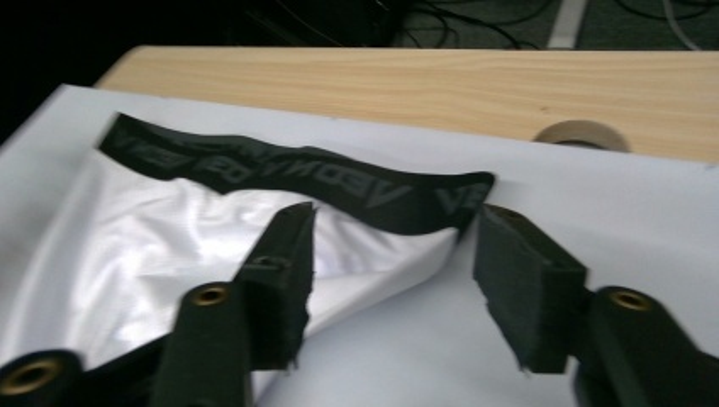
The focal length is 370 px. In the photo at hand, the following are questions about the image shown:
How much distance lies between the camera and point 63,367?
53 mm

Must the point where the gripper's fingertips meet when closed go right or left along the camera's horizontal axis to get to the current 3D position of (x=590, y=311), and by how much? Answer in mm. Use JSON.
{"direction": "right", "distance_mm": 33}

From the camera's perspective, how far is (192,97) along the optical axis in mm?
374

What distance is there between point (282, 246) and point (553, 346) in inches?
2.31

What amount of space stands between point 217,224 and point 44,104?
1.345ft

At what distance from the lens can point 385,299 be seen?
17.3cm

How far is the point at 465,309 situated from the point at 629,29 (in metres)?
1.284

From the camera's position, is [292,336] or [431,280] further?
[431,280]

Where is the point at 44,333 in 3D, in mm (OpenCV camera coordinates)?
(-190, 78, 222)

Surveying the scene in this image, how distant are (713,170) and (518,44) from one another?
119.7 cm

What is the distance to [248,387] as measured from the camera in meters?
0.050

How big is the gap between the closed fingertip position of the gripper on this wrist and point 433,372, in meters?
0.075

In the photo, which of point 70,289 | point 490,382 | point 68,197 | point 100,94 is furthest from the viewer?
point 100,94

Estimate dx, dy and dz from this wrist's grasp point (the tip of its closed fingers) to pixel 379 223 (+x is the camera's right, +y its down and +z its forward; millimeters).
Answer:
(2, 1, 73)

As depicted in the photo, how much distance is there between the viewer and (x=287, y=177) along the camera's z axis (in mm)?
207

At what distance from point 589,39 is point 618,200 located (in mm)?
1195

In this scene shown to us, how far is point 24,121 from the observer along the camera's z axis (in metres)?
0.441

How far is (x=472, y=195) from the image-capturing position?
0.552ft

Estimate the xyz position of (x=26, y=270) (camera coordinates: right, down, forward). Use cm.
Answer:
(-25.6, 5.1, 28.2)

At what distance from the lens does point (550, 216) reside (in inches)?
6.61

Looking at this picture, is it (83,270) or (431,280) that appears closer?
(431,280)

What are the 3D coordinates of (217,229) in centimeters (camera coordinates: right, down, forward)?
(-8.9, 1.6, 23.4)

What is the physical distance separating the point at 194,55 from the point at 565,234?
0.426 meters

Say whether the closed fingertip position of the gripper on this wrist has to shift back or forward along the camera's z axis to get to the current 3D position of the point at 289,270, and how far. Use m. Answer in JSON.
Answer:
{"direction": "back", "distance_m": 0.041}

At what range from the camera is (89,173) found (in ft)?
1.062

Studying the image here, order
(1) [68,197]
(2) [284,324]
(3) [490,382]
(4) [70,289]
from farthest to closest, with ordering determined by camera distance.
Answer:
(1) [68,197]
(4) [70,289]
(3) [490,382]
(2) [284,324]

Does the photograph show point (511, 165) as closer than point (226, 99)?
Yes
